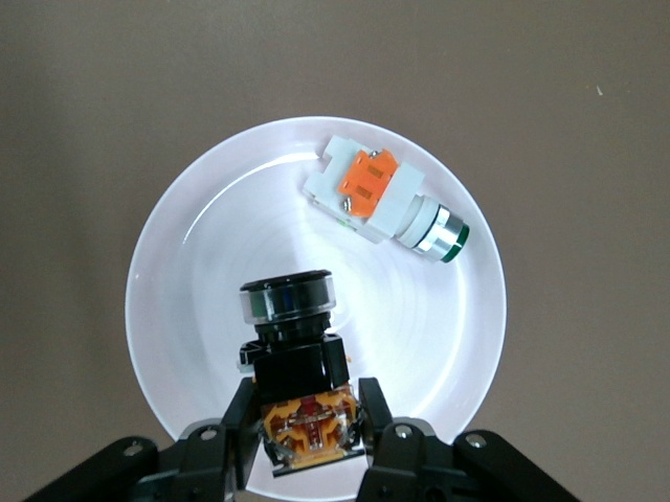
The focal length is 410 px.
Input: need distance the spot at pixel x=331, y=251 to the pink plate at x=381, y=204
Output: 3.8 centimeters.
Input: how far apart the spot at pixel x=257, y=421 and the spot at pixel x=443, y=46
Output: 22.4 centimeters.
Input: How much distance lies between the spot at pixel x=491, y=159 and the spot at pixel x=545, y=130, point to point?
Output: 4.2 centimeters.
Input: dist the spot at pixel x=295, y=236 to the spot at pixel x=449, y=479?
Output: 13.6 centimeters.
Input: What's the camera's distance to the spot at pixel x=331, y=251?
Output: 21.2 centimeters.
